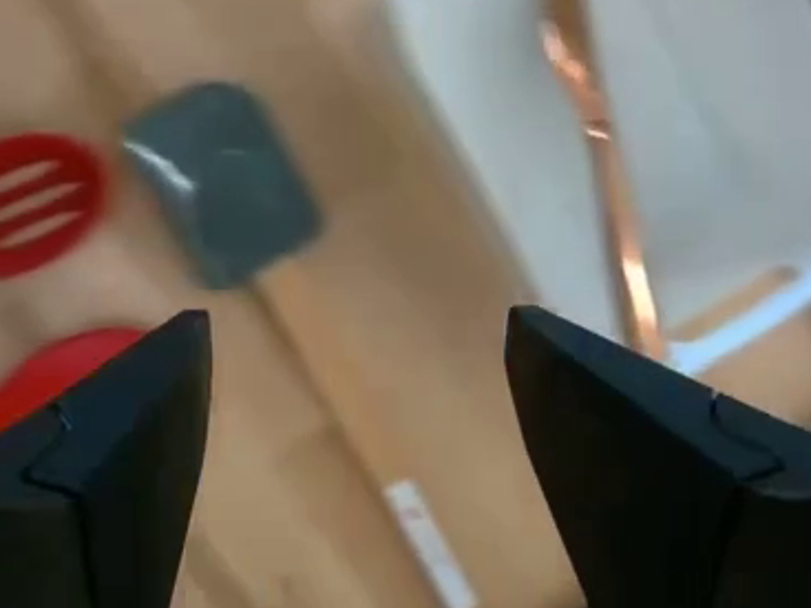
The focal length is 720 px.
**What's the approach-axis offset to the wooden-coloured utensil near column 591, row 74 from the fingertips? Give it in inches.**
8.1 in.

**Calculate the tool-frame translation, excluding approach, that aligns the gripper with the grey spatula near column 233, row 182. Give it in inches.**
Left: 1.7 in, down: 1.5 in.

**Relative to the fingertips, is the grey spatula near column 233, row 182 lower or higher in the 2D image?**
Higher.

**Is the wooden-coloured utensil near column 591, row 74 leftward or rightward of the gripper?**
Right.

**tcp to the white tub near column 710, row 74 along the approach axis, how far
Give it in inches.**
9.2 in.

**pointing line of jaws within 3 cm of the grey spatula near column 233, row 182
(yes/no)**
No.

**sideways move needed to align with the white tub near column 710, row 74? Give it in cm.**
Right: 17.3 cm.

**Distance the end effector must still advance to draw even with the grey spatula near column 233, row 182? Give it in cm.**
20.6 cm.

